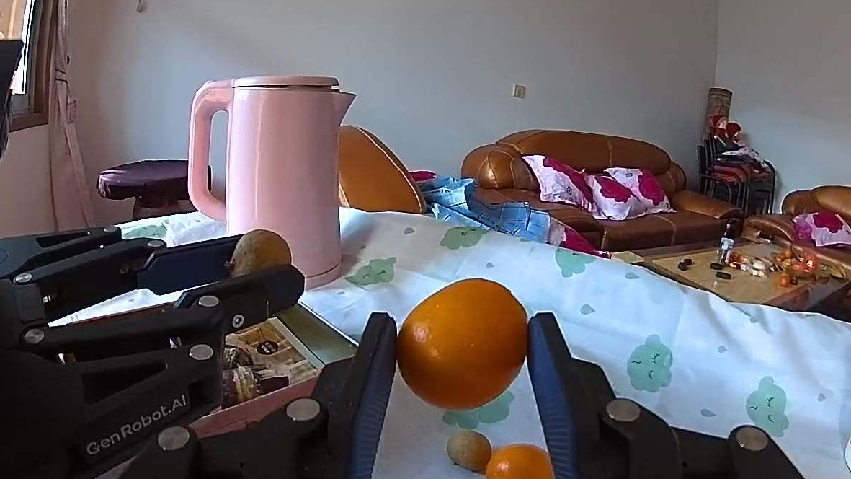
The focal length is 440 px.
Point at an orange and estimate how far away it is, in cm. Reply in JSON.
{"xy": [462, 342], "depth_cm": 11.0}
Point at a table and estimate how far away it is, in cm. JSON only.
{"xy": [706, 363], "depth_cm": 33.6}
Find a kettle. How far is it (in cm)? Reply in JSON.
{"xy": [270, 174], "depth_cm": 43.0}
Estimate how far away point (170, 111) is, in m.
2.052
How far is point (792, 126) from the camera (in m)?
3.260
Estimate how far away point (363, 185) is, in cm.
139.8
